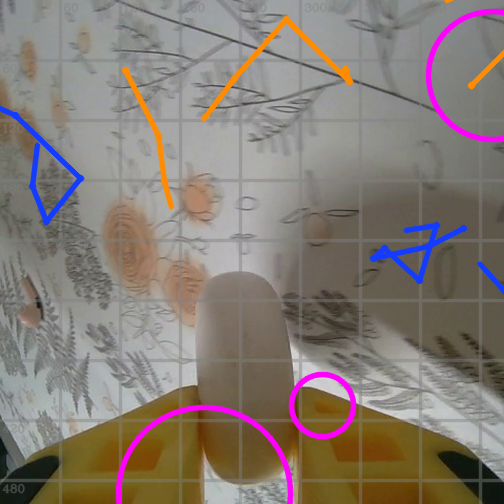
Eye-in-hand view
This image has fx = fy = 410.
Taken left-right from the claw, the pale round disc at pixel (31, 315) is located 137 mm left.
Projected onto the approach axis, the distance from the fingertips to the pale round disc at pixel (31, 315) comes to 153 mm.
